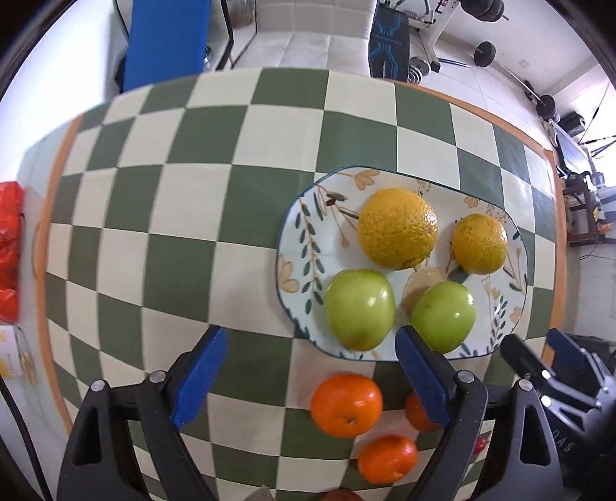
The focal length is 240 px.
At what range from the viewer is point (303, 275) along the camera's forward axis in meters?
0.189

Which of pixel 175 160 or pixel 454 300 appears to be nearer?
pixel 454 300

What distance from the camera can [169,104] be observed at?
20.3 cm

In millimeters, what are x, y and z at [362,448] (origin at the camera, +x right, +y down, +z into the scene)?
(60, 212, 201)

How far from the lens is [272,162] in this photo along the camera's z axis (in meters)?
0.207

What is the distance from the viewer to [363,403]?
158 millimetres

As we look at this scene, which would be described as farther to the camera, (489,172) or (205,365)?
(489,172)

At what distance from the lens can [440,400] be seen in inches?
2.47

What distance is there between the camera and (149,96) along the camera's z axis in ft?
0.661

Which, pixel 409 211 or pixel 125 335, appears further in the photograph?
pixel 125 335

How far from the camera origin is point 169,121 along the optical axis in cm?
20.3

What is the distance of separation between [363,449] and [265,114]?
36.7 centimetres

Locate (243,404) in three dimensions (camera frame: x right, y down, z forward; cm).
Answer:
(-6.7, 14.2, 19.8)

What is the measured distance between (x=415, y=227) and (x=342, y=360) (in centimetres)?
13.5

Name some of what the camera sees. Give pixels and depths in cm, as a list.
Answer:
- tangerine (345, 405): 15.8 cm

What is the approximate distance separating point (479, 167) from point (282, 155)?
0.767 ft

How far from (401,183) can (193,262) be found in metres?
0.200

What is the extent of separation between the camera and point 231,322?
0.658 ft
